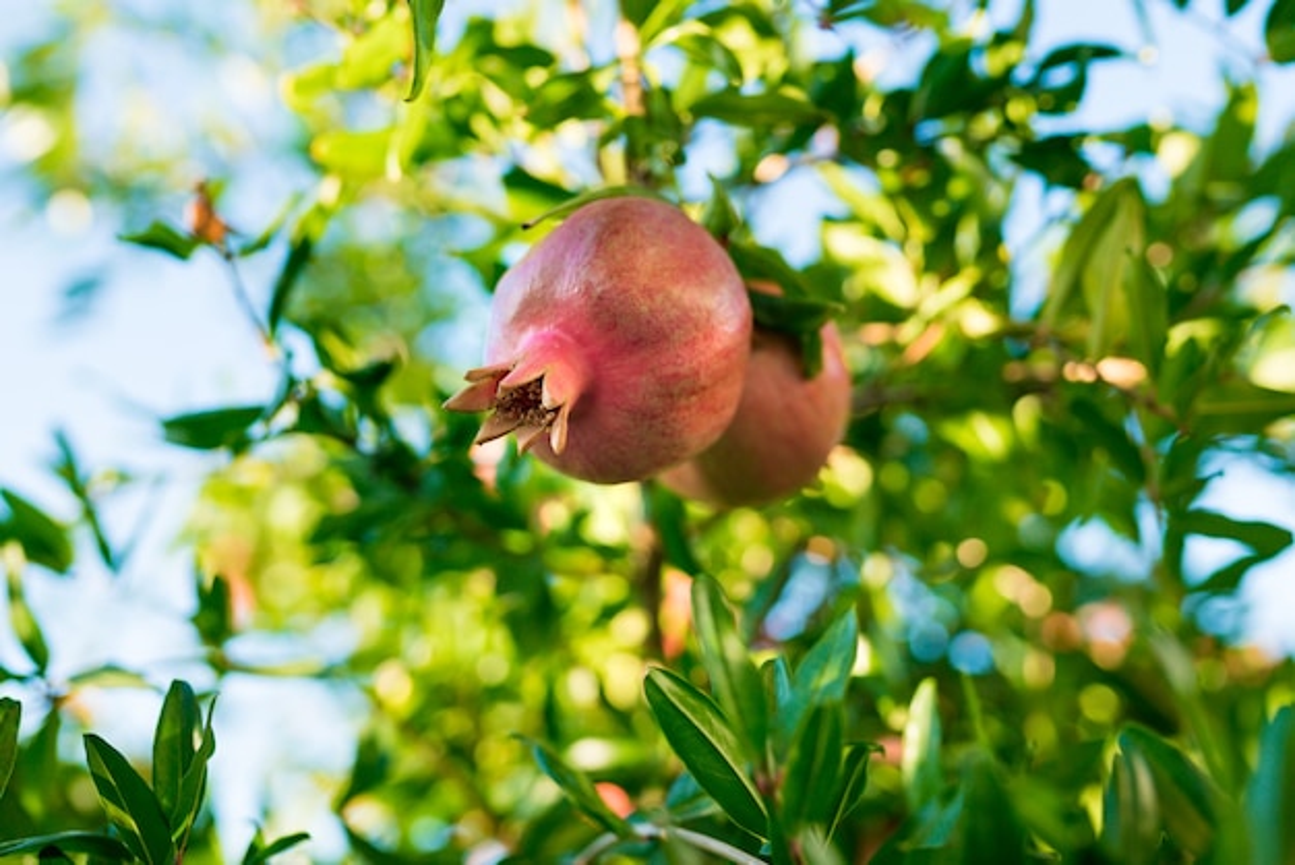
Query: What's the ripe pomegranate seen at (615, 344)'s width?
Result: 8.5 cm
Query: Quick question, how long is the narrow green leaf seen at (729, 665)?
Result: 5.1 cm
Query: How long do you think the pomegranate calyx crown is?
Result: 3.3 cm
Query: Which one is farther, camera-wise: the narrow green leaf seen at (729, 665) or the leaf stem seen at (247, 303)?
Result: the leaf stem
